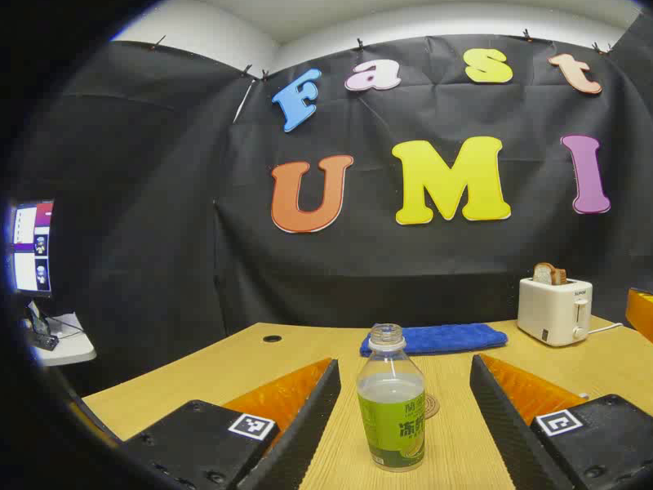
line length the coaster at column 432, row 405 to point column 179, row 232: 35.5 inches
point column 386, row 401 distance from lens: 5.9 inches
nearer of point column 279, row 176 and the coaster at column 432, row 405: The coaster at column 432, row 405
point column 464, row 336 or point column 179, row 232 farther away: Point column 179, row 232
